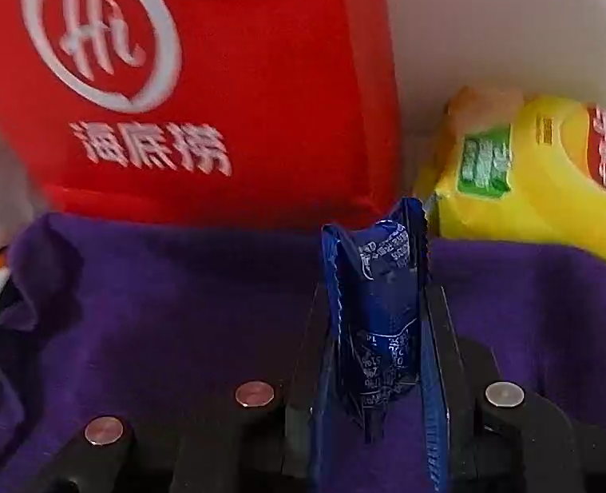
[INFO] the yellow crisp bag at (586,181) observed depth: 0.221 m
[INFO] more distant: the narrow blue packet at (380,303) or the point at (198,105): the point at (198,105)
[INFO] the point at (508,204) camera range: 0.226 m
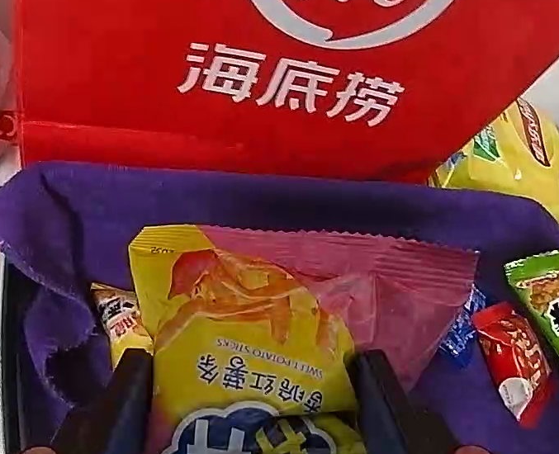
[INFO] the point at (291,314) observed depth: 0.110 m
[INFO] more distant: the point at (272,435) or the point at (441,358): the point at (441,358)
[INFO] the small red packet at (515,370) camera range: 0.252 m
